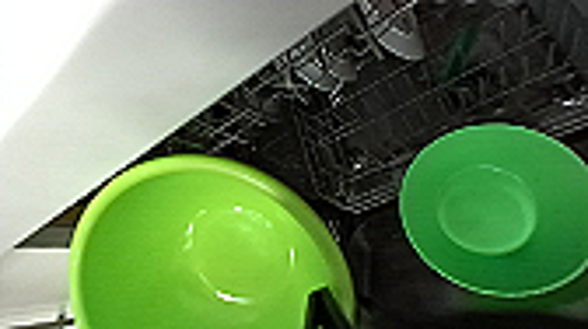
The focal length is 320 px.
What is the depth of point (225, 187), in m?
0.167
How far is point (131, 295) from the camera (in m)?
0.171
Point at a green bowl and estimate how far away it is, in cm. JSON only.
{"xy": [204, 250], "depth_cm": 18.4}
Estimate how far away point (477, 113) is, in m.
0.541
